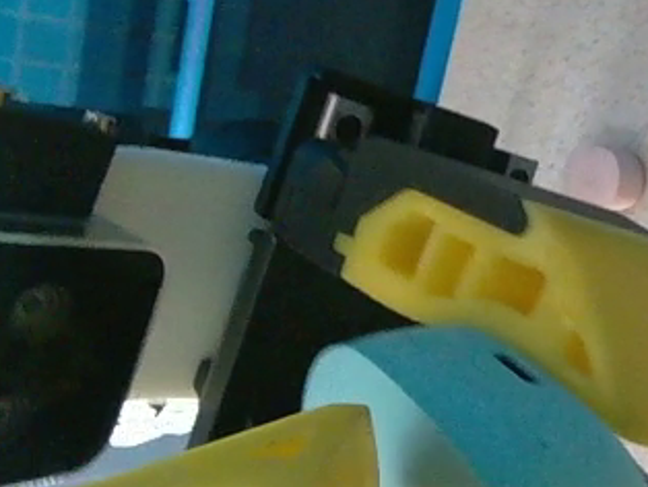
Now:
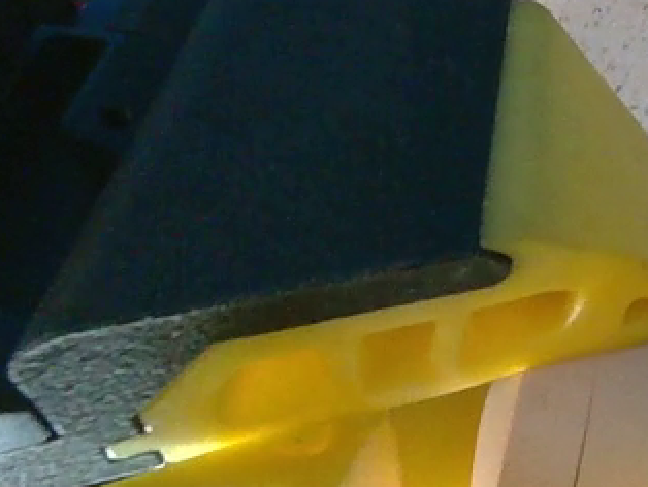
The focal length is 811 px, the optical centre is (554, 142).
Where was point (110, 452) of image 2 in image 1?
moved
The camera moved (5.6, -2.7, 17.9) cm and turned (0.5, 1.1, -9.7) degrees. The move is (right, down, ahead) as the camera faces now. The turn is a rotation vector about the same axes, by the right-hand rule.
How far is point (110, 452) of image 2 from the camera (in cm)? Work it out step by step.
Same point in image 1: it moved, so can't triangulate
Depth ≈ 7.8 cm
